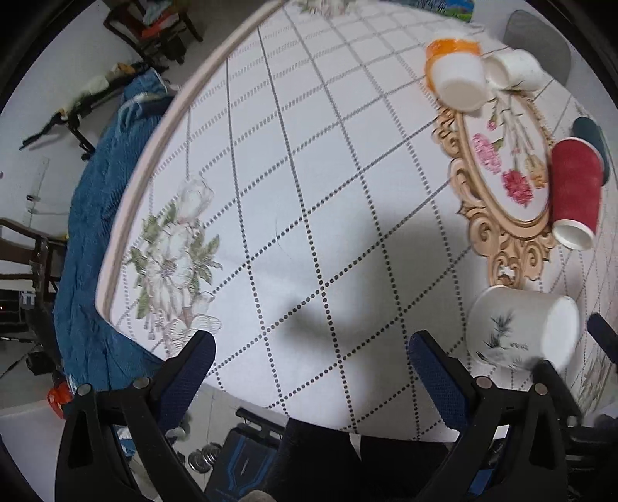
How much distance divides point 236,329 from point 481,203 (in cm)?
26.7

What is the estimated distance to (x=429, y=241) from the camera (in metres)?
0.190

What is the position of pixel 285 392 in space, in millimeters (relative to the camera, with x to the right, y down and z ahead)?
(-23, 117, 190)

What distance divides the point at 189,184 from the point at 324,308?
194 millimetres

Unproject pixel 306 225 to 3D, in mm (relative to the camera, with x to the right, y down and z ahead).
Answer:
(-5, -33, 204)

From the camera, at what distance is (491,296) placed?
0.164 metres

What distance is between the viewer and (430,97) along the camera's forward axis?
20.2 centimetres

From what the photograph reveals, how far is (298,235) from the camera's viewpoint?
0.668ft

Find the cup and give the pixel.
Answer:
(522, 328)

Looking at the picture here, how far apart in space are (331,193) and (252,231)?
80 millimetres

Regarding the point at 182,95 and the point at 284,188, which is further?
the point at 182,95

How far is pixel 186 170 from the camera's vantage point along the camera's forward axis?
22.8 cm

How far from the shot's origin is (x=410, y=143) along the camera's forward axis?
200 mm

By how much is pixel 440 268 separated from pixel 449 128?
0.157 m

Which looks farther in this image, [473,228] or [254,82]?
[254,82]

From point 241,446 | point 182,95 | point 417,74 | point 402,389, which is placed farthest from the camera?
point 241,446

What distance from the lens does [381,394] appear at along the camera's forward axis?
18.0 centimetres

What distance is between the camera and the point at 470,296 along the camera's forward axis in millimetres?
180
